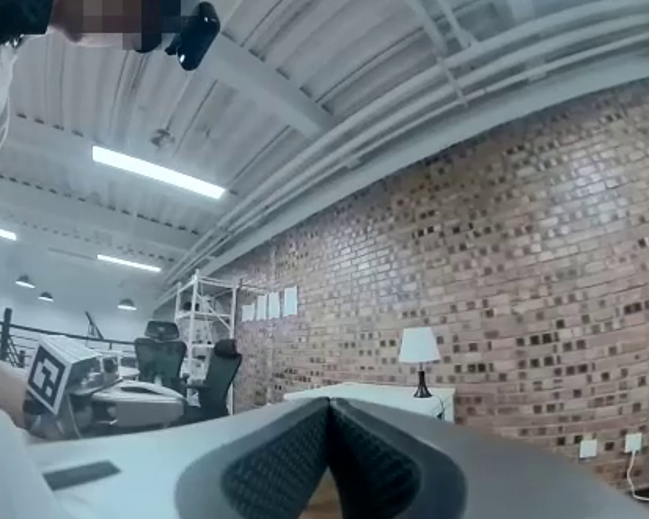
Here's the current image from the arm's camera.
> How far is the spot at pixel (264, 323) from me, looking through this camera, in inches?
Maybe 100.8 in.
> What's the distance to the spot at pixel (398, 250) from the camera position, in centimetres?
About 163.9 cm from the camera.
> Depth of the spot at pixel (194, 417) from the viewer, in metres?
That's 1.499 m.
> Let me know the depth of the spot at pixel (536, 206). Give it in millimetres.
1054 mm or so.
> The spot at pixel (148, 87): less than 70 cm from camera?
Nope
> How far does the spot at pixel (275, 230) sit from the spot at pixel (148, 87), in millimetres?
It's about 1948 mm.
